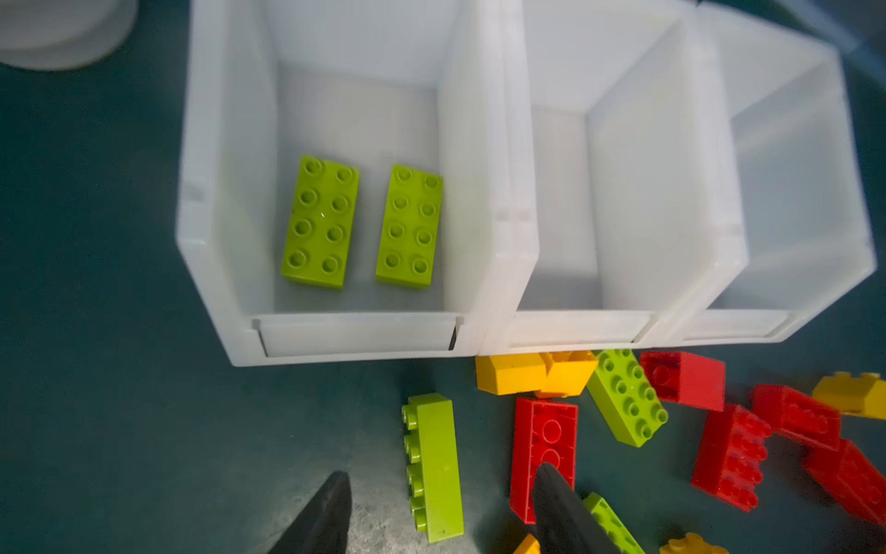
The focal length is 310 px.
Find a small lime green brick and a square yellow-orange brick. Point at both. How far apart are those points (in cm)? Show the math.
Small lime green brick: pixel (404, 266), depth ≈ 17.5 cm
Square yellow-orange brick: pixel (509, 374), depth ≈ 17.4 cm
Offset across the image ≈ 8.2 cm
Depth offset = 17.5 − 17.4 = 0.1 cm
Total distance = √(offset across the image² + depth offset²) = √(8.2² + 0.1²) = 8.2 cm
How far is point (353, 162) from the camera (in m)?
0.193
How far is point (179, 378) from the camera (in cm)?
16.1
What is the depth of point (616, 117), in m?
0.211
